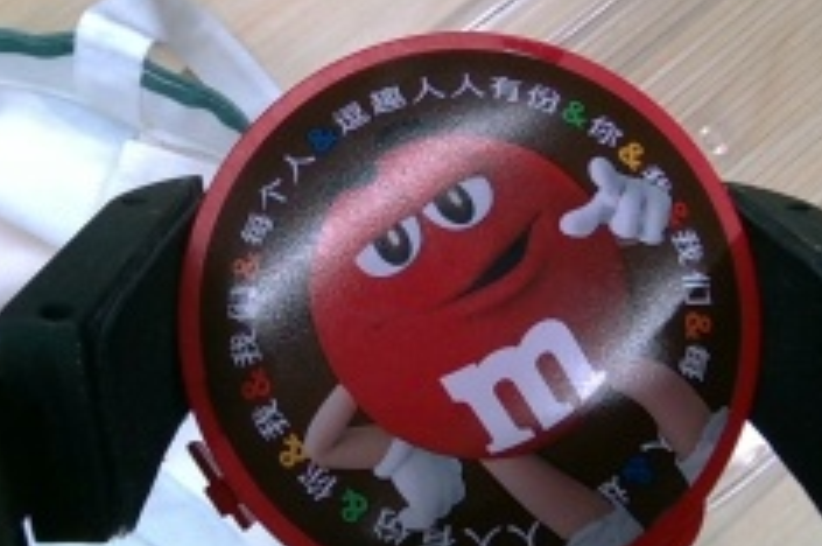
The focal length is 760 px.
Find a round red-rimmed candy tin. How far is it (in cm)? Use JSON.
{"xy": [470, 292], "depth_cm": 8.2}
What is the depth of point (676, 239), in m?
0.08
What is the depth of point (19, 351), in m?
0.07
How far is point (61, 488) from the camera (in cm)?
7.2
